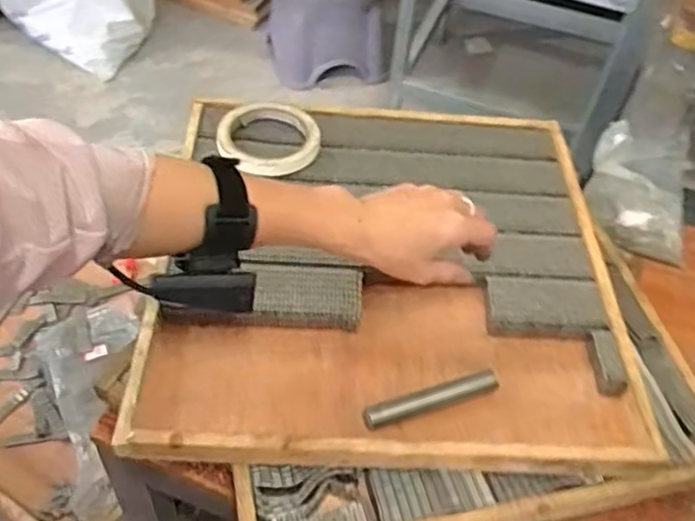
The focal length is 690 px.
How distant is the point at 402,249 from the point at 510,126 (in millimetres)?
331

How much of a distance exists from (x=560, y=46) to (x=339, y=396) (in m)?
1.770

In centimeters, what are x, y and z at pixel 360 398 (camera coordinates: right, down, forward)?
(1.0, 10.8, 54.0)

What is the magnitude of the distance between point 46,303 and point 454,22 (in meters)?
1.410

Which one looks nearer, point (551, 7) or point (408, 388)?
point (408, 388)

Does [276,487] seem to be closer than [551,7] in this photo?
Yes

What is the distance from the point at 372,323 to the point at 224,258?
0.166m

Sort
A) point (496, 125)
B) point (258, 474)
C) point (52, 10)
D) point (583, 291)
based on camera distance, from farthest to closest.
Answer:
point (52, 10), point (496, 125), point (583, 291), point (258, 474)

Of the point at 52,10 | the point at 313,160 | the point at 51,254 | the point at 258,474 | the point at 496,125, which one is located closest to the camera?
the point at 51,254

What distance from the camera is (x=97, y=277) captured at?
3.532 ft

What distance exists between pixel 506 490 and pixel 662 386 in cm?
17.1

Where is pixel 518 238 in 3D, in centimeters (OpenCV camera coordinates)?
(15.9, -2.1, 64.3)

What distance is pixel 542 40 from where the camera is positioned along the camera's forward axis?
2.012 meters

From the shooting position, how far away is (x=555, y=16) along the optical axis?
76.29 inches

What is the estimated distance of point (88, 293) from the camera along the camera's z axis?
1.048 m

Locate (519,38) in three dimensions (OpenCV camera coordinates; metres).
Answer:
(0.499, -0.647, 2.011)

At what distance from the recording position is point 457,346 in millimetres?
574

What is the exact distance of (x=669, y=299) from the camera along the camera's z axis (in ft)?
2.378

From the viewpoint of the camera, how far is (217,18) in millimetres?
2005

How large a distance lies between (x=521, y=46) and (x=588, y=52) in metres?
0.195

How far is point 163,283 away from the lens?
46.1 cm

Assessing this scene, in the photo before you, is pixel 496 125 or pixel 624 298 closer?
pixel 624 298

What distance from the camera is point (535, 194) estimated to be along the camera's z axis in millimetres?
689
